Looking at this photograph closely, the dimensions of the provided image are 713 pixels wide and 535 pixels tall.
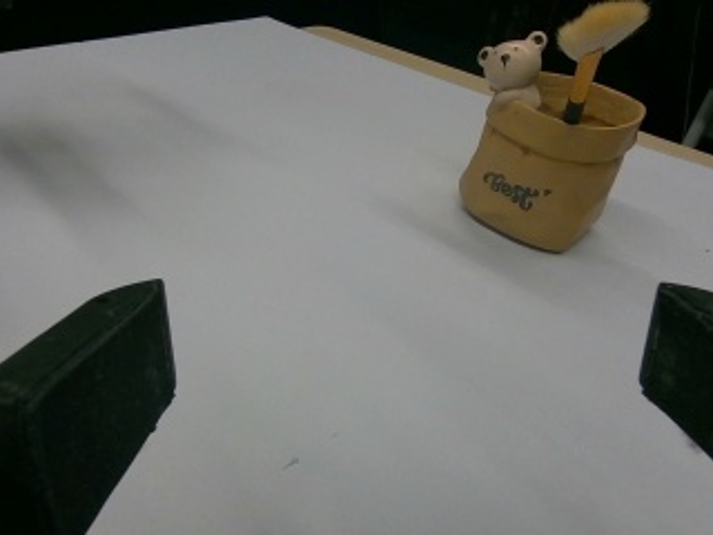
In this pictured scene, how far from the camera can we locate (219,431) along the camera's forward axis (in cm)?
17.9

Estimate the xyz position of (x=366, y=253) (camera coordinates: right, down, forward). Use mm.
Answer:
(6, -8, 267)

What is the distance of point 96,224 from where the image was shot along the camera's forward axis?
275 millimetres

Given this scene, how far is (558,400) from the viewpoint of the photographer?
0.196 meters

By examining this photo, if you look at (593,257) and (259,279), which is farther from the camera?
(593,257)

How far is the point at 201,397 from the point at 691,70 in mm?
1777

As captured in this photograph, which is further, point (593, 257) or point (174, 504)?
point (593, 257)

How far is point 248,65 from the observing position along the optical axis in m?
0.497

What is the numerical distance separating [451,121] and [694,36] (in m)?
1.473

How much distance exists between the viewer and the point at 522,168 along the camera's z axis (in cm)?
25.2

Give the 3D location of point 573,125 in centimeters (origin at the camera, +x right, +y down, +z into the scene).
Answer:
(10.3, -6.7, 22.8)

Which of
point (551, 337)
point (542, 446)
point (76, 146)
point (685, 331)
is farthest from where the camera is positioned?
point (76, 146)

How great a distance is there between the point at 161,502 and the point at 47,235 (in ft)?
0.578

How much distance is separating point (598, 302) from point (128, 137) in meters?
0.334

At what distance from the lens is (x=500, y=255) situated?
0.271 m

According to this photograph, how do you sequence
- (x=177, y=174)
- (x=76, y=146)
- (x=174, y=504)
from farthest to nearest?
(x=76, y=146)
(x=177, y=174)
(x=174, y=504)

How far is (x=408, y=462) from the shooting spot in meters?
0.173

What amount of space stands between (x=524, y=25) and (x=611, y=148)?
1706mm

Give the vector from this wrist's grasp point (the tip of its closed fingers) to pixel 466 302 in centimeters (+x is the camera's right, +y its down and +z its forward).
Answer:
(4.4, 1.1, 12.8)

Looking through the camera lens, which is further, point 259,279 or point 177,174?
point 177,174

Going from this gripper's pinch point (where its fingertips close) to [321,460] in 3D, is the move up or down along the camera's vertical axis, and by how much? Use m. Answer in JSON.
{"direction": "down", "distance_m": 0.062}

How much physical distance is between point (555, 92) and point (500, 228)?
86mm

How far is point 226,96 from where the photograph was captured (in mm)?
431

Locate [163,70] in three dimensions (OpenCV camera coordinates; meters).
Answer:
(-0.188, -0.193, 0.475)

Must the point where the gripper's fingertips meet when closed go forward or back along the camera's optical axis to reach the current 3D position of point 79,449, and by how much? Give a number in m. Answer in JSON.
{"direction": "back", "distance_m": 0.050}

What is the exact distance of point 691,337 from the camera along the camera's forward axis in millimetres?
77

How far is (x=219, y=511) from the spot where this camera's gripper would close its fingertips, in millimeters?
102
